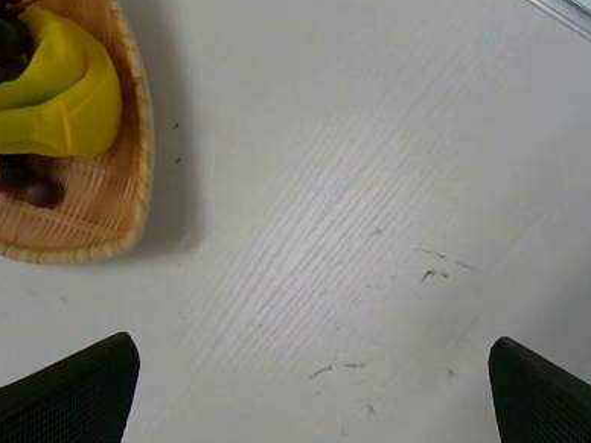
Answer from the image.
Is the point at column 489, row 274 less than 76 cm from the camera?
yes

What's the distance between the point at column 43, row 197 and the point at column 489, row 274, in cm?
roughly 28.2 cm

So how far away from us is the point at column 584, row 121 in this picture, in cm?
roughly 29.9 cm

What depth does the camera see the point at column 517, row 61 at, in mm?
roughly 314 mm

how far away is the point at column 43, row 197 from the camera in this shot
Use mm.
roughly 398 mm

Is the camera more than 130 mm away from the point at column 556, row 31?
yes

